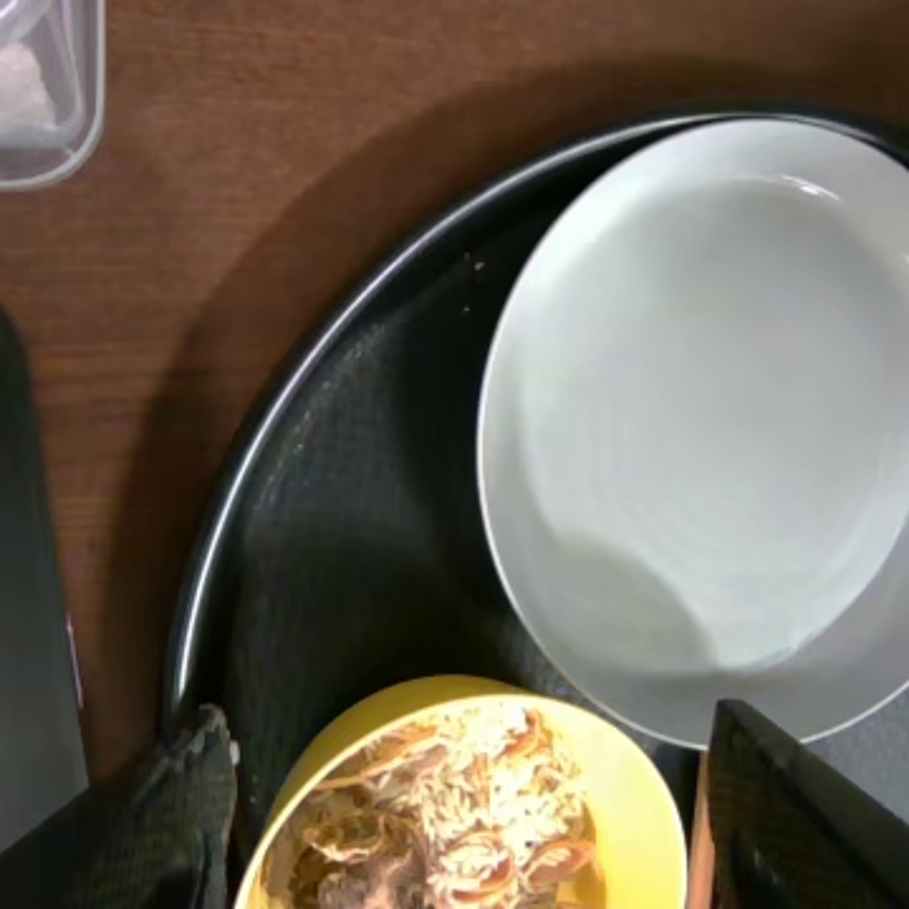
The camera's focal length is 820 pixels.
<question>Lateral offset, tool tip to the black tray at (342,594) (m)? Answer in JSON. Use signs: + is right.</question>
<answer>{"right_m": -0.038}</answer>
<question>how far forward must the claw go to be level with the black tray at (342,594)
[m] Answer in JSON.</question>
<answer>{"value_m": 0.125}</answer>
